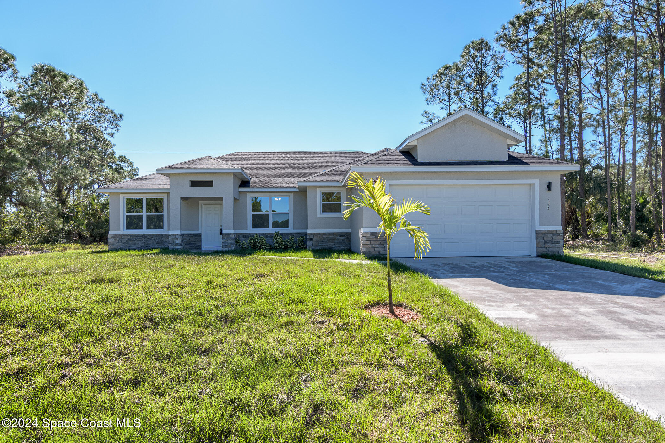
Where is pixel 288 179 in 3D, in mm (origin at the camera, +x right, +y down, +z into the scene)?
(-2179, -2084, 16062)

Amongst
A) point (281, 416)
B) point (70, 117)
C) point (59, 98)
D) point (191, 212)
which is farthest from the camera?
point (70, 117)

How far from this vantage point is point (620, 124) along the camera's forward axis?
1820 cm

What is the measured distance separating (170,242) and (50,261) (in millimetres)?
4548

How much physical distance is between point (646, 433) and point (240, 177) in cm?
1493

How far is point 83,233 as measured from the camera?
1978 cm

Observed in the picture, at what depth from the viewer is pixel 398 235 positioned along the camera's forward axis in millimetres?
10797

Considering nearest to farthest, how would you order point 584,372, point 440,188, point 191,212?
point 584,372
point 440,188
point 191,212

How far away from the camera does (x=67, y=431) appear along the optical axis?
244 cm

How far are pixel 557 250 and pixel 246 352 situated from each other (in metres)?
11.2

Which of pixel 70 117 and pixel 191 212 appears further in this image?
pixel 70 117

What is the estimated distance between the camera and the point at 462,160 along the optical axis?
11.3 metres

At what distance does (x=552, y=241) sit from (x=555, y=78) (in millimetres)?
12898

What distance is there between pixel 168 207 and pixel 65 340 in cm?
1314

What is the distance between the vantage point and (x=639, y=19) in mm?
16375

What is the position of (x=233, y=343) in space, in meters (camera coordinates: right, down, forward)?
(-1.16, 1.42, 3.75)

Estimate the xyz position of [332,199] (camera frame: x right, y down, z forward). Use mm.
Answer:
(22, -1004, 14648)

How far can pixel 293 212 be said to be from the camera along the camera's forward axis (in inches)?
611

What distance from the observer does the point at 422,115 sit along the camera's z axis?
85.9 ft

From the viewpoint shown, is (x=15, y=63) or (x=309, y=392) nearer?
(x=309, y=392)

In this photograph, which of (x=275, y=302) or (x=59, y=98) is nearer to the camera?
(x=275, y=302)

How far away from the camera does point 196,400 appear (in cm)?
276

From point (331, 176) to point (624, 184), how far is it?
18402 mm
